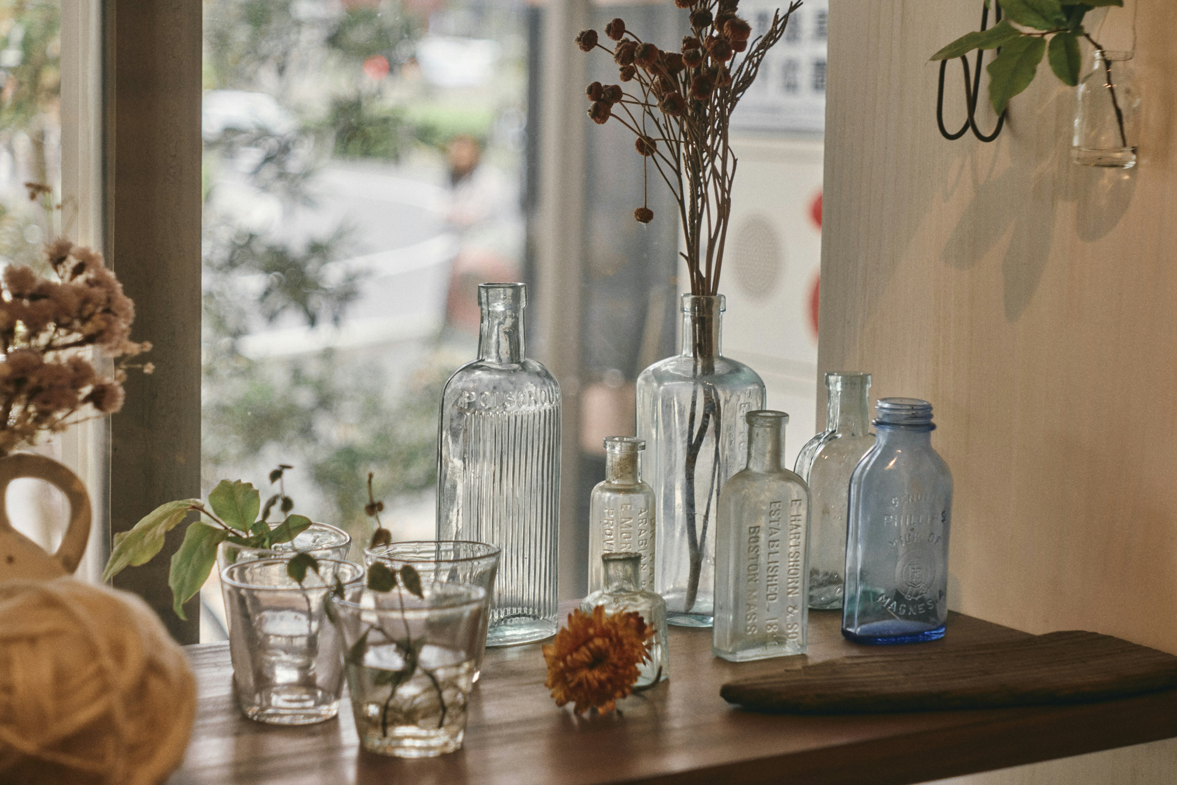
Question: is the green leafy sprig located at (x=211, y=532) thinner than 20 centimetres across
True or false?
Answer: True

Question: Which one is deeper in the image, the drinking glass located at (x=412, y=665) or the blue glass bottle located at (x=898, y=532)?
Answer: Between the blue glass bottle located at (x=898, y=532) and the drinking glass located at (x=412, y=665), the greater distance from the camera belongs to the blue glass bottle.

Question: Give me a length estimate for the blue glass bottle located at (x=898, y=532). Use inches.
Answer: Tip to tip, the blue glass bottle located at (x=898, y=532) measures about 5.7 inches.

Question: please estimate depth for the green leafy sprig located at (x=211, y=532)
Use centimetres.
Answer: In camera coordinates, the green leafy sprig located at (x=211, y=532) has a depth of 101.4 centimetres.

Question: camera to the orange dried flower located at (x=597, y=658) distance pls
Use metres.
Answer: Measured from the camera, the orange dried flower located at (x=597, y=658) is 0.928 metres away.

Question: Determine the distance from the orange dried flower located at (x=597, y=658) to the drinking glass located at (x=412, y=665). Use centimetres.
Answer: Going straight from the orange dried flower located at (x=597, y=658) to the drinking glass located at (x=412, y=665) covers 10.0 centimetres.

